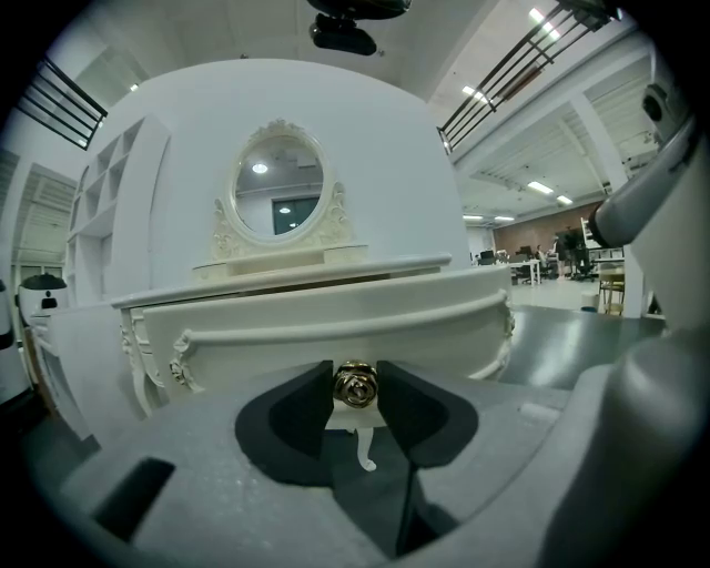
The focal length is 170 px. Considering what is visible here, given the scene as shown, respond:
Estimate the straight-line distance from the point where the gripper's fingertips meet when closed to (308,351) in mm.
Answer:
42

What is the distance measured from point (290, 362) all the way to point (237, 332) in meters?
0.049

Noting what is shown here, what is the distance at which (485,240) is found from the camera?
193.89 inches

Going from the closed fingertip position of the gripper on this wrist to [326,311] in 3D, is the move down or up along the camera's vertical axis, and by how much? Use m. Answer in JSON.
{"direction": "up", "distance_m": 0.032}

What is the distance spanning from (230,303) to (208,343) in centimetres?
4.5

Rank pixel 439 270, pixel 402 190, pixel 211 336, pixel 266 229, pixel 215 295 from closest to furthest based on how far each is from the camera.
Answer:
pixel 211 336 < pixel 215 295 < pixel 439 270 < pixel 266 229 < pixel 402 190

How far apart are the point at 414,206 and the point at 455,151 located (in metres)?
3.065

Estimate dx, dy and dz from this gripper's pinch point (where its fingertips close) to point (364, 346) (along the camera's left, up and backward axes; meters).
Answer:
(0.001, 0.006, -0.006)

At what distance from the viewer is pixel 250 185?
689mm

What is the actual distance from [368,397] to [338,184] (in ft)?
2.688

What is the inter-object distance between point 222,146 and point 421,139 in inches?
46.37

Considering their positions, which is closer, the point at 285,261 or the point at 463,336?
the point at 463,336

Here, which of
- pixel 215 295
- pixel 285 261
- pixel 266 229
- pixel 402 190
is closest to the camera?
pixel 215 295

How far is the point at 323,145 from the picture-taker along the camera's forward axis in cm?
71.3

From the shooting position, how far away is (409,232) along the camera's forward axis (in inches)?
31.36

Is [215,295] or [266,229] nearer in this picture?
[215,295]

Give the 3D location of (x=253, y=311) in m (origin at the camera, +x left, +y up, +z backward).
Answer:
(0.078, -0.023, -0.117)

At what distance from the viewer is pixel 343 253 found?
606 millimetres

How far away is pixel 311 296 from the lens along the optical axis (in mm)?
118

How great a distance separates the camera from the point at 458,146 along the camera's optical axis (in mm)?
2280

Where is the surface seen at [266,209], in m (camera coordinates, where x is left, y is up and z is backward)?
(0.416, 0.345, -0.708)

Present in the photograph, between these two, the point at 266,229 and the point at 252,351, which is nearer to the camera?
the point at 252,351

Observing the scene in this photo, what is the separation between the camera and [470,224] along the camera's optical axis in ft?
15.405

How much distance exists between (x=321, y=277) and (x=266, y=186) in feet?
2.304

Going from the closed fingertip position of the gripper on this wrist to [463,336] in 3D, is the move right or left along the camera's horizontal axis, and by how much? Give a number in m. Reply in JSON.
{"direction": "right", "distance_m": 0.081}

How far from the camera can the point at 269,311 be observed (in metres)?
0.117

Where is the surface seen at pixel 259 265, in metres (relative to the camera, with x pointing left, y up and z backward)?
(0.366, 0.061, -0.592)
